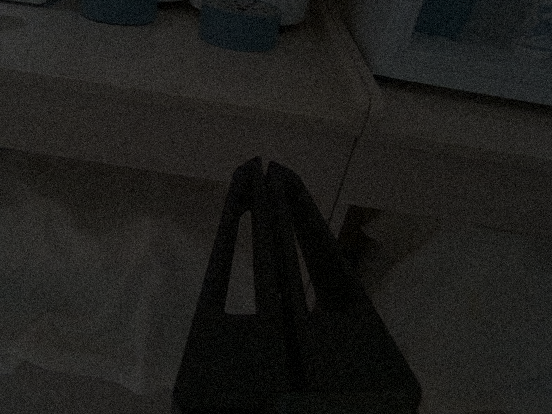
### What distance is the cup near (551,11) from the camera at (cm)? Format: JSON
{"value_cm": 61.4}

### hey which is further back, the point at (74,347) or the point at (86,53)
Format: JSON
{"value": "point at (74,347)"}

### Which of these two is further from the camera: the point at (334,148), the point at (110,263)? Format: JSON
{"value": "point at (110,263)"}

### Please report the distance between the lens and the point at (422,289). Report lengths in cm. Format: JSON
{"value_cm": 77.4}

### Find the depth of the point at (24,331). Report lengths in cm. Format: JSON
{"value_cm": 75.8}

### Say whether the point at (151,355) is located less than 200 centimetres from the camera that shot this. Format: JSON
{"value": true}

